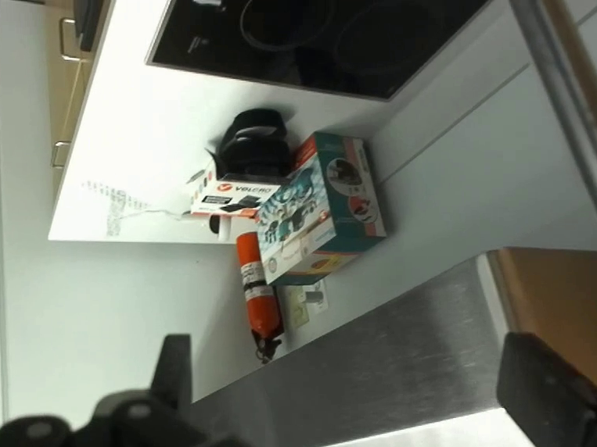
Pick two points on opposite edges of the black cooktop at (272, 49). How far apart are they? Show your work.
Actual size ≈ 51.1 cm
Endpoints: (152, 49), (439, 49)
Apparent size = 439 - 152 = 287 px
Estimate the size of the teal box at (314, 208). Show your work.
Actual size ≈ 29.0 cm
Endpoints: (300, 148), (330, 272)
Apparent size = sqrt((330 - 300)^2 + (272 - 148)^2) = 128 px
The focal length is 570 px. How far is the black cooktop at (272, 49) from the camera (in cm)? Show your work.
Distance = focal length * actual size / apparent size = 570 * 51.1 / 287 = 101.5 cm
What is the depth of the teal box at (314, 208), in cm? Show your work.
Distance = focal length * actual size / apparent size = 570 * 29.0 / 128 = 129.1 cm
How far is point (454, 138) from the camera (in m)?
1.110
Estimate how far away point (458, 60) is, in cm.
108.1
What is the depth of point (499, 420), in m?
0.290
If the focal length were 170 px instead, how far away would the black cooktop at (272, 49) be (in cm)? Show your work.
Distance = focal length * actual size / apparent size = 170 * 51.1 / 287 = 30.3 cm
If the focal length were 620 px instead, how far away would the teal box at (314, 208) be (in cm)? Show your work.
Distance = focal length * actual size / apparent size = 620 * 29.0 / 128 = 140.5 cm
